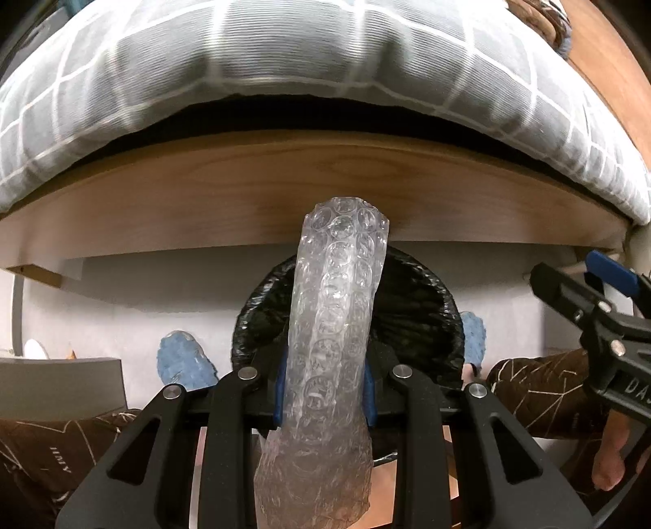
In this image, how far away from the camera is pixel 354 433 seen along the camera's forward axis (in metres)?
0.072

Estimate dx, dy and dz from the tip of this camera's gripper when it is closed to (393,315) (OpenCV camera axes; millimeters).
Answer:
(112, 43, 257)

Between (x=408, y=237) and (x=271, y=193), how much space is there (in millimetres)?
183

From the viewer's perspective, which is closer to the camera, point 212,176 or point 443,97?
point 443,97

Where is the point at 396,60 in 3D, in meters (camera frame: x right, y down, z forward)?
(0.027, -0.077, 0.067)

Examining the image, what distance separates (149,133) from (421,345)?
38.8cm

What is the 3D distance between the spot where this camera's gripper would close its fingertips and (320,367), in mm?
52

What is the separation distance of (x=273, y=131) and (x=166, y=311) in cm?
51.0

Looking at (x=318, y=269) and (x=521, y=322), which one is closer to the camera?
(x=318, y=269)

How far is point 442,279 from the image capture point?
564 mm

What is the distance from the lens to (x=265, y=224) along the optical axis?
23.4 centimetres

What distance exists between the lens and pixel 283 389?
0.076 m

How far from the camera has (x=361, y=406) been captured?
76mm

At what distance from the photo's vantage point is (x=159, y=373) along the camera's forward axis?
41.5cm

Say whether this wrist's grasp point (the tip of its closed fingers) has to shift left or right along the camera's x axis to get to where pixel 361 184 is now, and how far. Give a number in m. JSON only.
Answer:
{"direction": "right", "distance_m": 0.029}

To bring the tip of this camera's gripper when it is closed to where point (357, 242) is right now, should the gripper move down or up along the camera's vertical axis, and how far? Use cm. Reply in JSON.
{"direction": "up", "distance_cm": 4.4}

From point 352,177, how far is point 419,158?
4.9 cm

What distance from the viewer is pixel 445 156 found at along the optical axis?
0.472 feet

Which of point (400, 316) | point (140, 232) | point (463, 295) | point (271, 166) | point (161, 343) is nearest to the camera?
point (271, 166)

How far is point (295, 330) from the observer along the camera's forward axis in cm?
8.6

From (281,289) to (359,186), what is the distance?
158 millimetres

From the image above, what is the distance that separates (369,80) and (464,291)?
24.15 inches

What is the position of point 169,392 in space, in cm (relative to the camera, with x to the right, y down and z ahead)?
(-4.9, 4.0, 6.1)

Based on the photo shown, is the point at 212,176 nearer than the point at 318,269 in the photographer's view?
No

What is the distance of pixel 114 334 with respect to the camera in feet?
1.466

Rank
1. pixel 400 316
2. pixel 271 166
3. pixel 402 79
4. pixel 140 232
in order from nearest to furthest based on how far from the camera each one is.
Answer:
1. pixel 402 79
2. pixel 271 166
3. pixel 140 232
4. pixel 400 316

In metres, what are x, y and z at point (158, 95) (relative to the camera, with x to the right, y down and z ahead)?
(-0.061, -0.064, 0.061)
